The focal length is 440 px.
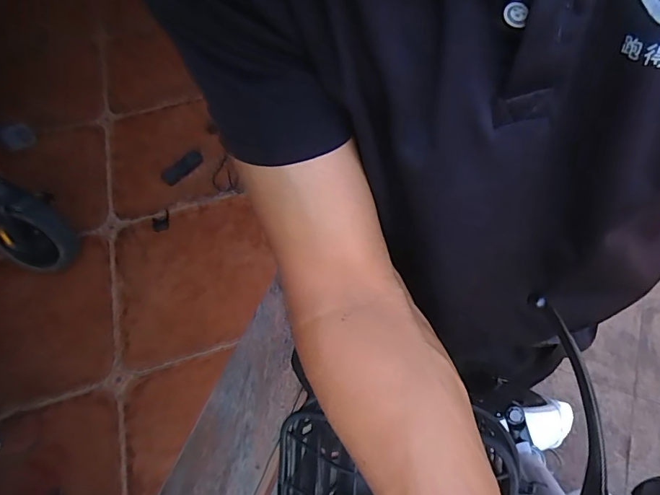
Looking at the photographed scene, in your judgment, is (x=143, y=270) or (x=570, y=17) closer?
(x=570, y=17)

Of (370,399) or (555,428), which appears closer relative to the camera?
(370,399)

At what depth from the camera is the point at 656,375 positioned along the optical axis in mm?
1087

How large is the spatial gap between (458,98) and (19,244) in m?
1.266

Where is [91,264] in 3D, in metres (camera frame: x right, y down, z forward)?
(-0.657, 0.047, 1.265)

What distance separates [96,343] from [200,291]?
311 millimetres

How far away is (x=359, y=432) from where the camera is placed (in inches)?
9.51

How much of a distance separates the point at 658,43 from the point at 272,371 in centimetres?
105.9

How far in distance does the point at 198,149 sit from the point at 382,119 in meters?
1.304

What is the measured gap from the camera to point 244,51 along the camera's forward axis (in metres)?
0.206

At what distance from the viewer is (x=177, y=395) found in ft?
3.489

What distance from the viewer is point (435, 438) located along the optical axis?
0.777 feet

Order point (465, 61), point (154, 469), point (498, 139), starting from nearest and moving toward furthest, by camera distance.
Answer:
point (465, 61)
point (498, 139)
point (154, 469)

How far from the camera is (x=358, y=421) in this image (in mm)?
242

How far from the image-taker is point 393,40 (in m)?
0.182

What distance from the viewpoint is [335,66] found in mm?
193

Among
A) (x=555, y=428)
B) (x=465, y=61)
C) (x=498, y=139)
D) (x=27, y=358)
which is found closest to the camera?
(x=465, y=61)

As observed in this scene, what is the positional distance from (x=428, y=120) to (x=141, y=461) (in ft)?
3.493

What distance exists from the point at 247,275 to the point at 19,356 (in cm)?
55.3

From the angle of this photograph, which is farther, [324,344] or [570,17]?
[324,344]

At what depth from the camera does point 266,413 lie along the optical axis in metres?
1.063

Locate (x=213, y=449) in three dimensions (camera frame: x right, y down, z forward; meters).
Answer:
(-0.261, 0.458, 1.016)

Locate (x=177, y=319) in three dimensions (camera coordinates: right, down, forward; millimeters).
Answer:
(-396, 187, 1177)
